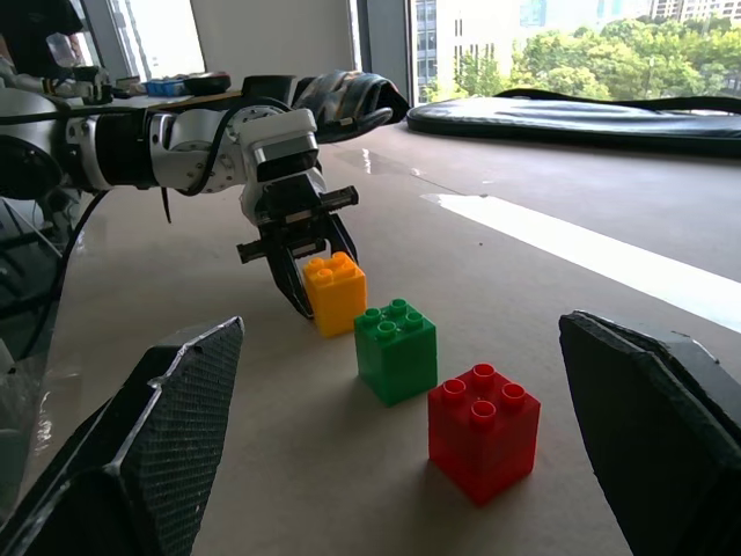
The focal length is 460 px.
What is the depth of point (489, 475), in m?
0.167
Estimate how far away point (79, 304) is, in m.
0.349
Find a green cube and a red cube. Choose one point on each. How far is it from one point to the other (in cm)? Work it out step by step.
Green cube: pixel (395, 336), depth ≈ 21.7 cm
Red cube: pixel (482, 414), depth ≈ 16.6 cm
Offset in the image plane ≈ 3.6 cm
Depth offset = 21.7 − 16.6 = 5.1 cm
Distance = √(offset in the image plane² + depth offset²) = √(3.6² + 5.1²) = 6.2 cm
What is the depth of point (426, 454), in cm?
19.6
